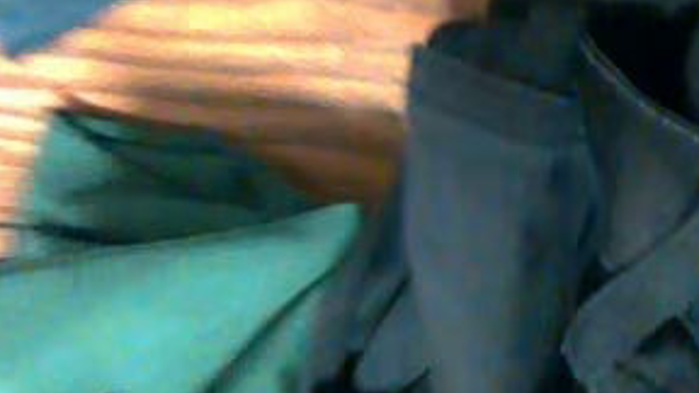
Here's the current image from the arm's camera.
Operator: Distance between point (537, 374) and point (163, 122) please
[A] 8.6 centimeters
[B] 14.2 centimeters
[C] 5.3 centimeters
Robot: B
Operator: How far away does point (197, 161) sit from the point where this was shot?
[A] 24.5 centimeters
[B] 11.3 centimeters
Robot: A
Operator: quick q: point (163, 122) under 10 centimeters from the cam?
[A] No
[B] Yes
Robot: A
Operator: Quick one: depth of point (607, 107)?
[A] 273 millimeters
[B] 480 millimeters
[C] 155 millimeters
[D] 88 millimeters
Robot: C
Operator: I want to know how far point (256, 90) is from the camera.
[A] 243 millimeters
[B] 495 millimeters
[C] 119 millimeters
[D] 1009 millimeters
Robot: A
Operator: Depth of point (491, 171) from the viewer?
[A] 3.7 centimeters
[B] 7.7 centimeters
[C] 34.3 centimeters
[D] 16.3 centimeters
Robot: D
